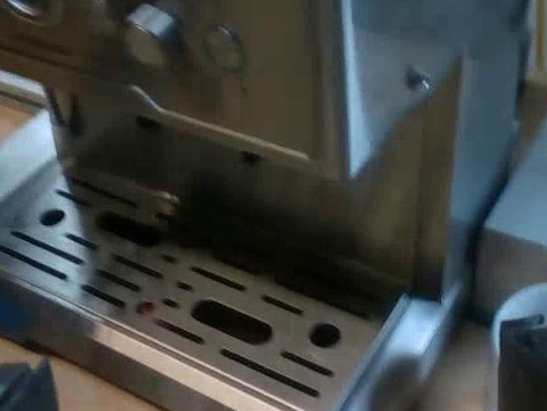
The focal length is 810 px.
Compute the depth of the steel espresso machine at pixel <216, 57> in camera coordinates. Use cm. about 31.3 centimeters
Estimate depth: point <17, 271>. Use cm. about 53.9 centimeters
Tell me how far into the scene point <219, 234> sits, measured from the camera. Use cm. about 55.4 centimeters
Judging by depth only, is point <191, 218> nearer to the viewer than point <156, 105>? nope
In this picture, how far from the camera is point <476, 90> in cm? about 44.0 centimeters
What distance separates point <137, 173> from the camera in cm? about 59.1 centimeters
